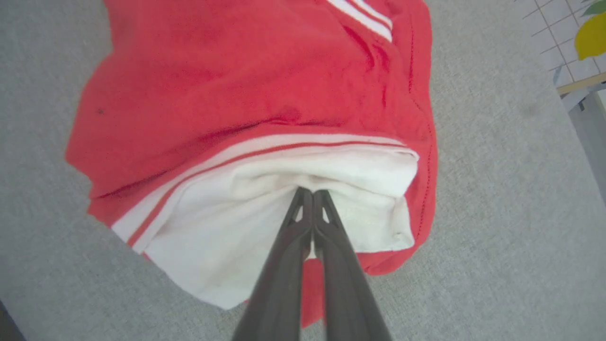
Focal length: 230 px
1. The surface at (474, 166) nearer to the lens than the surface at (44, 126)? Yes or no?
no
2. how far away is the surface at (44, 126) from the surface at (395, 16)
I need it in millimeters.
235
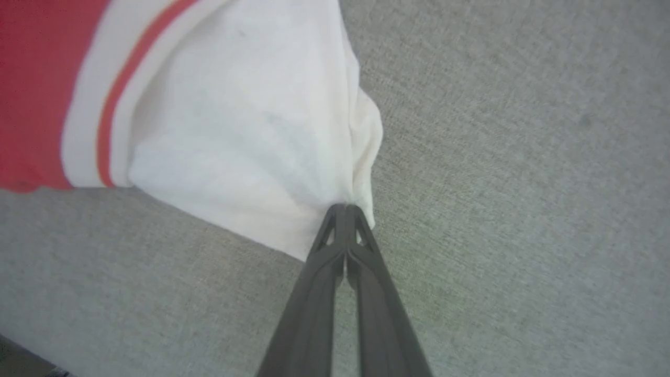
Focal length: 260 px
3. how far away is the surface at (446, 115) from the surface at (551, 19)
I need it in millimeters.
60
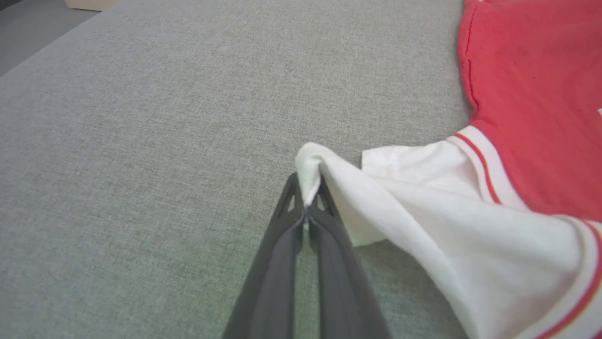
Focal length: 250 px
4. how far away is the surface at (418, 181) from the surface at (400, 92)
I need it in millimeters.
77
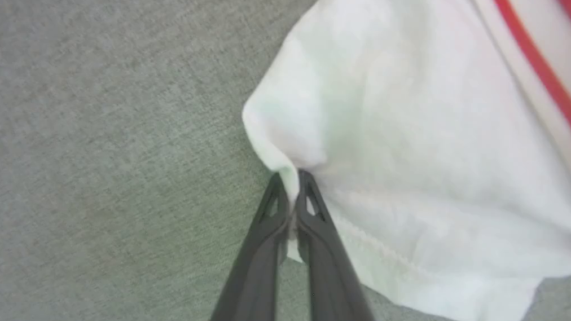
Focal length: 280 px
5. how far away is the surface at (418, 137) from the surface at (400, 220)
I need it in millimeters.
32
